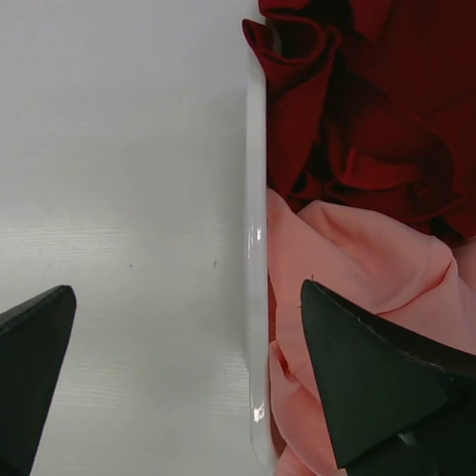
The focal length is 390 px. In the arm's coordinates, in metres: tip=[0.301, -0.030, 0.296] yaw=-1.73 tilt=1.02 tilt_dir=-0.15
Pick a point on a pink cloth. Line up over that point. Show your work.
Pink cloth: pixel (391, 268)
Where the gripper would land: (202, 296)
Offset right in the image ≈ 0.137 m
Offset up in the image ≈ 0.018 m
Image right, in the arm's axes = (cos(yaw), sin(yaw)) = (cos(-1.73), sin(-1.73)) = (-0.159, -0.987)
Image up, in the arm's axes = (-sin(yaw), cos(yaw)) = (0.987, -0.159)
Move = offset right × image right + offset up × image up = 0.137 × (-0.159, -0.987) + 0.018 × (0.987, -0.159) = (-0.004, -0.138) m
Goal = tip + move = (0.301, -0.030) + (-0.004, -0.138) = (0.297, -0.168) m
Length of the move = √((-0.004)² + (-0.138)²) = 0.138 m
Lined up before the move (within 0.02 m)? 0.138 ≥ 0.02, so no
